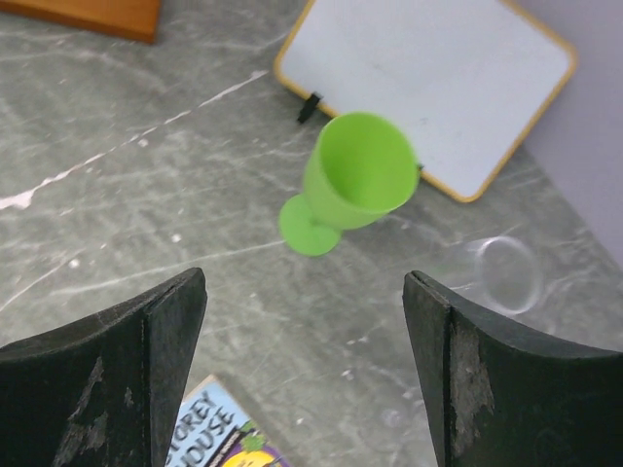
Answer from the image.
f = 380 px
depth at the spot at pixel <225, 393> - 341 mm.
depth to the spot at pixel <502, 158> - 468 mm.
camera depth of the spot at pixel <411, 441> - 406 mm.
measured depth of the spot at pixel <183, 37> - 457 mm.
depth reading for the spot at pixel <32, 151> - 376 mm.
the spot at pixel <32, 151> / the spot at pixel <502, 158> distance - 519 mm.
